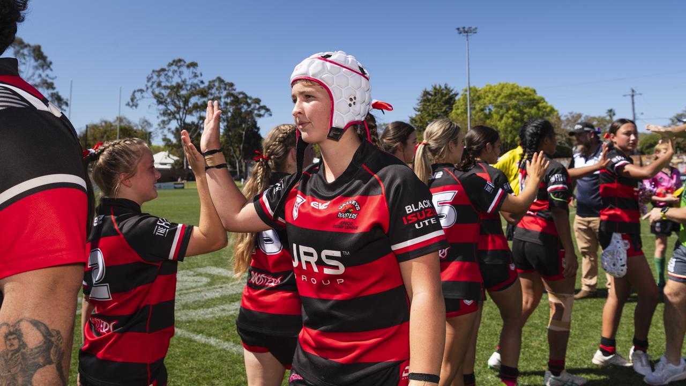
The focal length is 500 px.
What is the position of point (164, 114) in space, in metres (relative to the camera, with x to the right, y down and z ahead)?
(-22.22, -9.70, 61.94)

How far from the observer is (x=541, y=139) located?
5.29m

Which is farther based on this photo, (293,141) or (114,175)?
(293,141)

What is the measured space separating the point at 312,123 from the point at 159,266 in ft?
4.39

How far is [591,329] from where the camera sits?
6.77m

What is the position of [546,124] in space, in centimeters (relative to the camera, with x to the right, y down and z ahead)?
(219, -74, 535)

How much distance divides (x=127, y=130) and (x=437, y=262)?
263 ft

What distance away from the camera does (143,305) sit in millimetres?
2836

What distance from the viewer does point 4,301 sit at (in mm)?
1190

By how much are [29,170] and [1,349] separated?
1.42 feet

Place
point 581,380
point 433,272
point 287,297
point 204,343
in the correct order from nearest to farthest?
point 433,272, point 287,297, point 581,380, point 204,343

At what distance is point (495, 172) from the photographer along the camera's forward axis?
4.23 metres

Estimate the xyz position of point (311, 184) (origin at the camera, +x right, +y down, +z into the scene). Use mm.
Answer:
(-150, -42, 2389)

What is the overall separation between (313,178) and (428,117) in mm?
75810

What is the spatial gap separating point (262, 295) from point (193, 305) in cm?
492

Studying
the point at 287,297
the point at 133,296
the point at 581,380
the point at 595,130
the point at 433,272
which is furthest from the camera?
the point at 595,130

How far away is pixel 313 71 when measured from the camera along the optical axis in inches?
88.1

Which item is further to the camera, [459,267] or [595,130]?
[595,130]

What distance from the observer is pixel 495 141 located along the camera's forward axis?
5109 millimetres

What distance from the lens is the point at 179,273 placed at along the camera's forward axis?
10258 mm

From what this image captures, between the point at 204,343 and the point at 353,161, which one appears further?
the point at 204,343

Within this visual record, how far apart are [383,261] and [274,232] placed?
1.46 meters

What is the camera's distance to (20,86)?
1.35 metres
